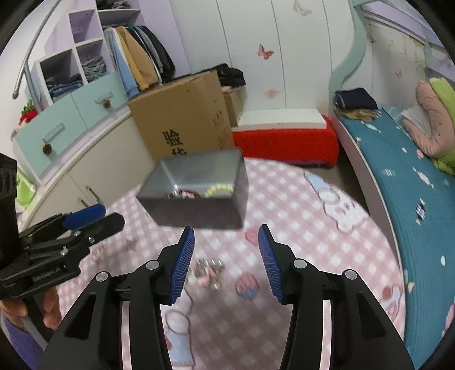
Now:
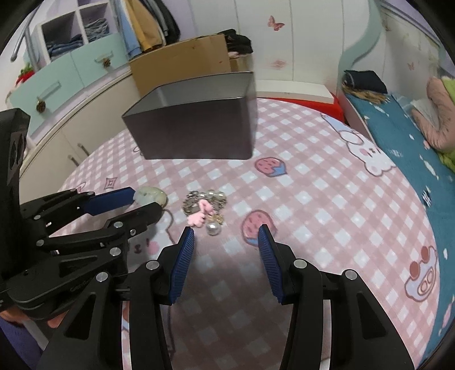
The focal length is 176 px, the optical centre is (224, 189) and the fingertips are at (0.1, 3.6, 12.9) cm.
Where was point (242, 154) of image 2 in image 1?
[236, 226]
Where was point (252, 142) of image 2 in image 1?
[243, 217]
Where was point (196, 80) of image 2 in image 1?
[194, 157]
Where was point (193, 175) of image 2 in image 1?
[199, 245]
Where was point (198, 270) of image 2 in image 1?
[208, 314]
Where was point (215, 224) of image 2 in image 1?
[217, 284]
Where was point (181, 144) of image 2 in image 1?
[188, 216]
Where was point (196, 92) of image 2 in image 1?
[195, 166]
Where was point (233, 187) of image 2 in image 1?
[229, 255]
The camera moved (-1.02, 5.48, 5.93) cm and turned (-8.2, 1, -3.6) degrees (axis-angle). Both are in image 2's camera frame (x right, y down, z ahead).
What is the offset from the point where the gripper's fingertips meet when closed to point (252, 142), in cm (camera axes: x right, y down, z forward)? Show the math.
Same point in image 1: (243, 217)
Lens distortion: small
With the camera's turn undone = (243, 217) rotated by (8.2, -1, 3.6) degrees = (239, 193)
Disparity in y = 193 - 142 = 51 px
Pixels from centre = 193 - 189 = 4 px
Depth = (focal length * move down - pixels from centre * move ahead) / disparity = (176 * 5.48 - 4 * 5.93) / 51 = (964.48 - 23.72) / 51 = 940.76 / 51 = 18.4 cm
Right of the camera ~ 3.1 cm
Down from the camera ~ -5.1 cm
Offset = (right, down, depth) - fingertips = (3.1, -5.1, 18.4) - (0.1, 3.6, 12.9) = (3.0, -8.7, 5.5) cm
Would closing now pinch that exact spot? no
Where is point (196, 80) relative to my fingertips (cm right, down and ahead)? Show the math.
Same point in image 1: (194, 157)
Lens distortion: too large to triangulate
Estimated depth ~ 20.5 cm
Right of the camera ~ -3.8 cm
Down from the camera ~ -14.9 cm
Offset = (right, down, depth) - fingertips = (-3.8, -14.9, 20.5) - (0.1, 3.6, 12.9) = (-3.9, -18.5, 7.6) cm
Would closing now pinch that exact spot? no
